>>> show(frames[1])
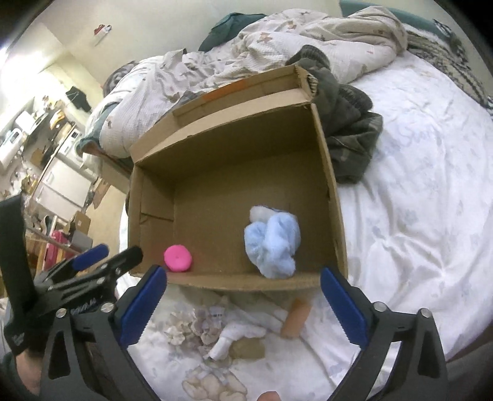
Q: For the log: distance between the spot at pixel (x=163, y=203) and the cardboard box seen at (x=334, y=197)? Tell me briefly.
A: Just about 288 millimeters.
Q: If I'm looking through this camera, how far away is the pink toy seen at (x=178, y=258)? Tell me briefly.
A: Estimated at 291 millimeters.
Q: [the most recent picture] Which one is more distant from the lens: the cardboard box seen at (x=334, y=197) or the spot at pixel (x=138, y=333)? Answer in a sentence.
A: The cardboard box seen at (x=334, y=197) is the more distant one.
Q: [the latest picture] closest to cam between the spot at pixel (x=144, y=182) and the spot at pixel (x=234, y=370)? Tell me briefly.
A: The spot at pixel (x=234, y=370) is in front.
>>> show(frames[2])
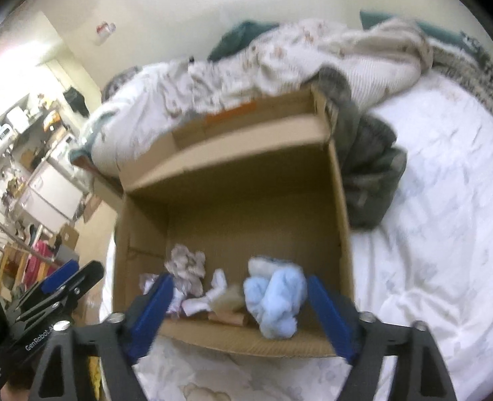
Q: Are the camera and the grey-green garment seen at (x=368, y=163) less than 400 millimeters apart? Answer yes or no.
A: Yes.
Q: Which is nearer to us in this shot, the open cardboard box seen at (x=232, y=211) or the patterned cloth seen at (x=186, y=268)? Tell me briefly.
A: The patterned cloth is the nearer one.
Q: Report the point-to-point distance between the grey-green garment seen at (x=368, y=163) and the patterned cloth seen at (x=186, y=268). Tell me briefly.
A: About 287 millimeters, straight-line.
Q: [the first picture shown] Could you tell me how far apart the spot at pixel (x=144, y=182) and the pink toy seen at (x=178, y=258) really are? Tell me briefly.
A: roughly 141 millimeters
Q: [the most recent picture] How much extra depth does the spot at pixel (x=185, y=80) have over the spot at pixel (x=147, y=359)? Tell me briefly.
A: I'd say 499 millimeters.
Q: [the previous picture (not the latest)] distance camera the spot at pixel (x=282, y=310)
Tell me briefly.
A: 221 millimeters.
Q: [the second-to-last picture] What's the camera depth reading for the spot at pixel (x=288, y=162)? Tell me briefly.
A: 278 millimeters from the camera.
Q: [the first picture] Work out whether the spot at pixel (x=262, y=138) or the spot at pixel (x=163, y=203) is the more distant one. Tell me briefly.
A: The spot at pixel (x=163, y=203) is further.
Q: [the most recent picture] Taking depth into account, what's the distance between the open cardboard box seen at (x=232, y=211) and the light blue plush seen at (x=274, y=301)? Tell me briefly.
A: Just about 167 millimeters.
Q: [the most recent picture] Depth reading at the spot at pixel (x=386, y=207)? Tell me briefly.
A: It's roughly 231 millimeters from the lens.
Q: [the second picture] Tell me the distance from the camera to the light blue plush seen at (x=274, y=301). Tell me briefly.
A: I'd say 164 millimeters.
